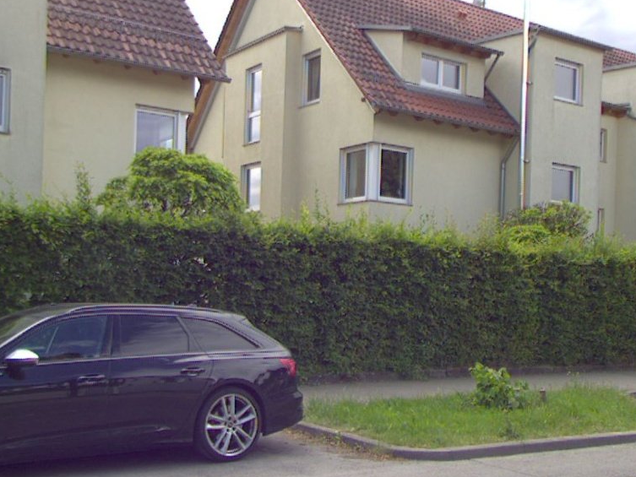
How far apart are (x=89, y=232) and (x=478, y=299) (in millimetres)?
7759

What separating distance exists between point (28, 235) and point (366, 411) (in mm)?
5204

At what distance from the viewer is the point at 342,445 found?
8237 mm

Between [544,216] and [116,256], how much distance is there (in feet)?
35.4

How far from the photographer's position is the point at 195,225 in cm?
1257

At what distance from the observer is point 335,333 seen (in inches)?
559

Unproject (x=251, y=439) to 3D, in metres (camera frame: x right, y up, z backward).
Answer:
(-0.70, -2.00, -8.45)

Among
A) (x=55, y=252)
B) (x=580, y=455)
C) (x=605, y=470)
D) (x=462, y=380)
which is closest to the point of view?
(x=605, y=470)

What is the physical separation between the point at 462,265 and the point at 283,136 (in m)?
9.18

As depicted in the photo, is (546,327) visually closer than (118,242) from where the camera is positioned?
No

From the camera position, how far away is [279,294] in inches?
525

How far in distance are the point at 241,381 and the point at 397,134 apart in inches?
561

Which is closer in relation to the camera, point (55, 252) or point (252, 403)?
point (252, 403)

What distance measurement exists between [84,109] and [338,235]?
614 cm

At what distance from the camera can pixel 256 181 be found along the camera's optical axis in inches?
951

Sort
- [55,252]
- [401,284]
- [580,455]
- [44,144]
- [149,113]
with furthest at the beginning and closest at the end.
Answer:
[149,113] → [44,144] → [401,284] → [55,252] → [580,455]

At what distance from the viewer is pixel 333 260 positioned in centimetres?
1452

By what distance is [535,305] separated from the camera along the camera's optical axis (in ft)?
55.5

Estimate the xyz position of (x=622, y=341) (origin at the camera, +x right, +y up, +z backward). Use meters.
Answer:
(6.68, -2.20, -18.56)

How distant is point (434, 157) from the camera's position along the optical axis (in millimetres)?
22299

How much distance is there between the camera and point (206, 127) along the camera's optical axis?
2798 centimetres

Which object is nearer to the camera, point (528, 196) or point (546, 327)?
point (546, 327)

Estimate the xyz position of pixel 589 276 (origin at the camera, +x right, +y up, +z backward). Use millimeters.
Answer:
(5686, -788, -17815)
